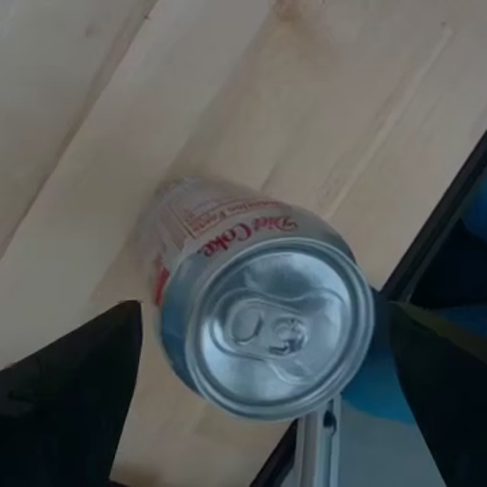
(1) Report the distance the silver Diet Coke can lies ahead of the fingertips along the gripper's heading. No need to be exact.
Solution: 1 cm.
